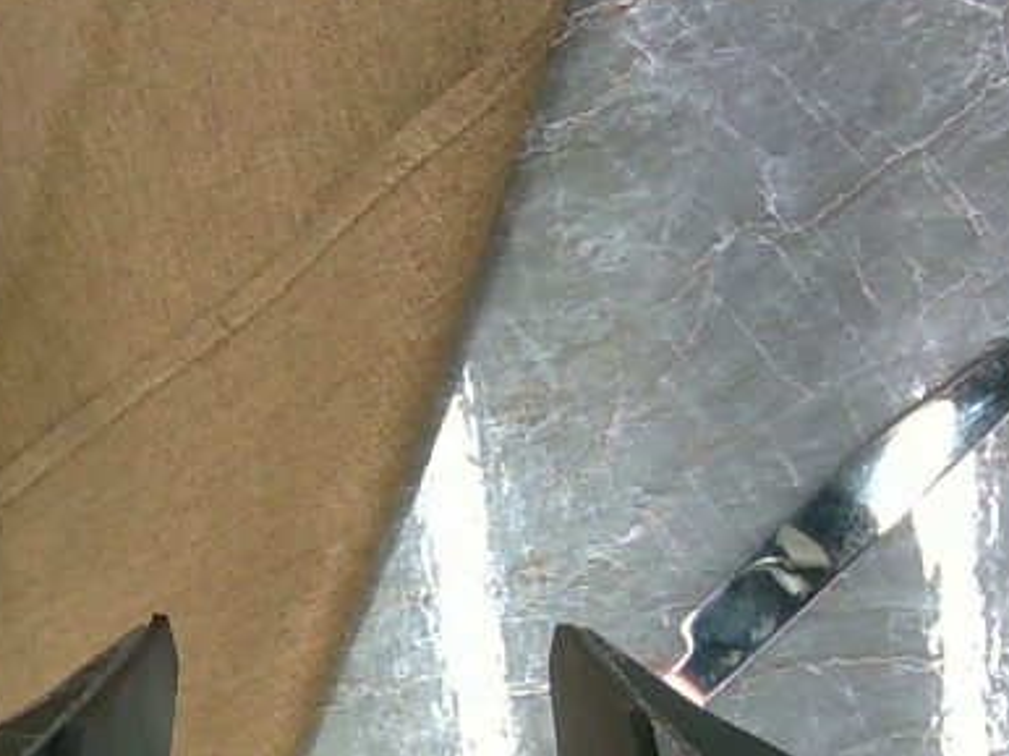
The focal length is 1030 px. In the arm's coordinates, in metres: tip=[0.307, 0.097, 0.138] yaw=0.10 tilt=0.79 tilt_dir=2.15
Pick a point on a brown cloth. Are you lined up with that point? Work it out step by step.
Brown cloth: at (22, 231)
Going straight down, the gripper lands at: (571, 510)
Offset right in the picture ≈ -0.171 m
Offset up in the picture ≈ 0.075 m
Picture right, in the arm's axes = (cos(yaw), sin(yaw)) = (cos(0.10), sin(0.10)) = (0.995, 0.100)
Picture up, in the arm's axes = (-sin(yaw), cos(yaw)) = (-0.100, 0.995)
Move = offset right × picture right + offset up × picture up = -0.171 × (0.995, 0.100) + 0.075 × (-0.100, 0.995) = (-0.178, 0.058) m
Goal = tip + move = (0.307, 0.097) + (-0.178, 0.058) = (0.129, 0.155) m
Distance to move = √((-0.178)² + 0.058²) = 0.187 m
Lined up (within 0.02 m)? 0.187 ≥ 0.02, so no
